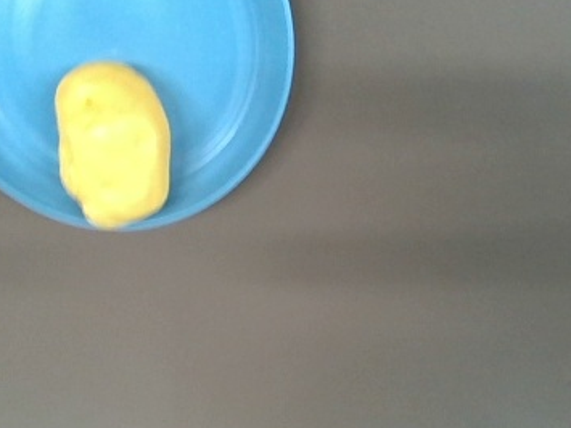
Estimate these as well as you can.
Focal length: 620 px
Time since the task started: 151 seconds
Query: Is the surface at (x=78, y=103) less than 55cm out from the lens? True or false?
Result: true
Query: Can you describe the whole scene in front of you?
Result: I see a blue plate, partly cut off at the upper left, with a lumpy yellow object resting on it. The rest of the view is a plain grey-brown surface with soft, darker bands across it.
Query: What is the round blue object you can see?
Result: A blue plate
Query: How far away does the potato at (x=113, y=144) sit from the point where this was shot? [centimeters] Leave out the unit.
Result: 31.2
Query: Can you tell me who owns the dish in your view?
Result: No, I can't tell from the photo.
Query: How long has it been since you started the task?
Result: 151 seconds
